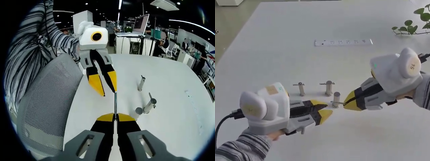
Taking depth into account, point x=70, y=104 and point x=98, y=86 are 20 cm apart.
Of point x=128, y=105 and point x=65, y=61, the camera is closer to point x=128, y=105.
Between point x=128, y=105 and point x=163, y=48, the distance is 243 cm.
Of point x=156, y=31 and point x=163, y=48, nearest the camera position is point x=156, y=31.
Along the camera's viewing axis, point x=70, y=104 is 25 cm out.
For point x=157, y=87 versus point x=98, y=86, the deeper object is point x=157, y=87.
The estimated distance from point x=157, y=87 to point x=156, y=31 is 172 cm.
